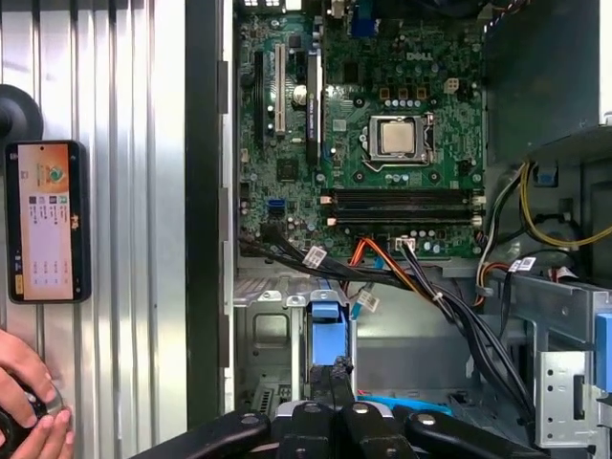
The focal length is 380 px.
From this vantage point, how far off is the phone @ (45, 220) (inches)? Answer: 15.0
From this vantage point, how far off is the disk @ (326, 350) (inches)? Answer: 9.4
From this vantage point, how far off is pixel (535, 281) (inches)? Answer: 11.3
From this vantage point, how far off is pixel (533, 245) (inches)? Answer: 15.0
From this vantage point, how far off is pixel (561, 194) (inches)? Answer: 15.4
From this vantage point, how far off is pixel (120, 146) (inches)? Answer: 15.6
